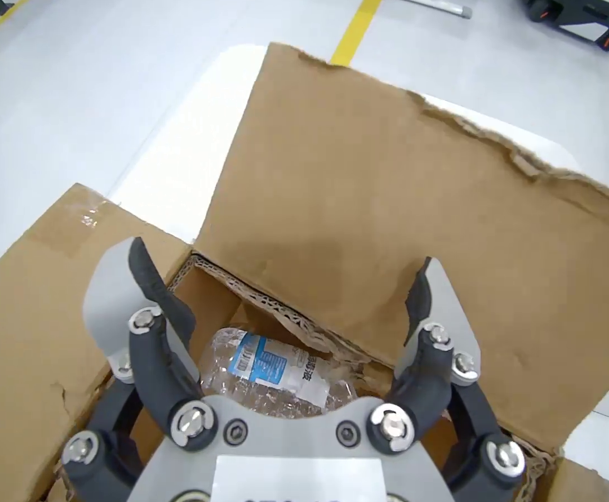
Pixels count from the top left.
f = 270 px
Tell me the distance between the camera and the point at (541,79). Report lengths in feet. No need to be exact. Just the number. Answer: 4
Do you think the point at (484,28) or the point at (76,143) is closer to the camera? Answer: point at (76,143)
Which one's further back, the point at (16,400) or the point at (447,8)? Answer: point at (447,8)
Need depth of the point at (331,6) from the camera. Report lengths in feet. No need to be exact. Just the number. Answer: 5
Tell me the distance from the viewpoint to the point at (384,14). Report lengths in feet. No need to be exact. Just the number. Answer: 5
